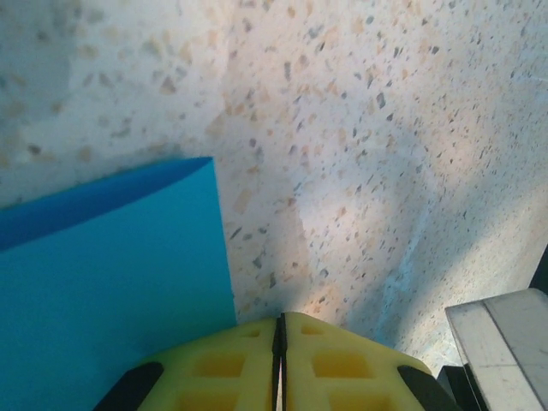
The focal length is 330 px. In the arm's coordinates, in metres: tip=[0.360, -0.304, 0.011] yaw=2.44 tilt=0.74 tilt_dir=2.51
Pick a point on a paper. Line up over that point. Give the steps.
Paper: pixel (115, 277)
Going straight down, the gripper lands at: (276, 325)
Error right in the picture ≈ -0.037 m
Error up in the picture ≈ 0.036 m
Picture right, in the arm's axes = (cos(yaw), sin(yaw)) = (cos(2.44), sin(2.44)) = (-0.764, 0.645)
Picture up, in the arm's axes = (-sin(yaw), cos(yaw)) = (-0.645, -0.764)
Move = error right × picture right + error up × picture up = -0.037 × (-0.764, 0.645) + 0.036 × (-0.645, -0.764) = (0.005, -0.051) m
Goal = tip + move = (0.360, -0.304) + (0.005, -0.051) = (0.365, -0.355) m
Length of the move = √(0.005² + (-0.051)²) = 0.051 m
Lined up before moving (within 0.02 m)? 0.051 ≥ 0.02, so no
